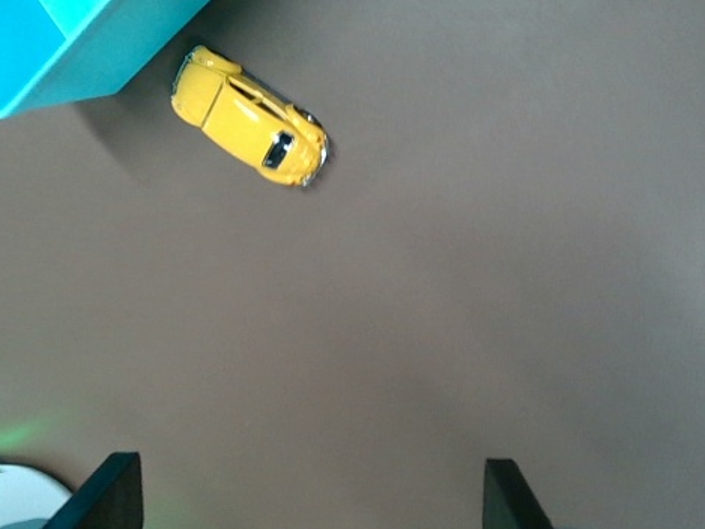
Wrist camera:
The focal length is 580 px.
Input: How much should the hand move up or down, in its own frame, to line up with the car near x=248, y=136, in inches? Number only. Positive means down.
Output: -5.0
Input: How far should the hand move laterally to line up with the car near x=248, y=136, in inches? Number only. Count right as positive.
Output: -2.0
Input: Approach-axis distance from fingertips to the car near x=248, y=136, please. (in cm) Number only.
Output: 20.0
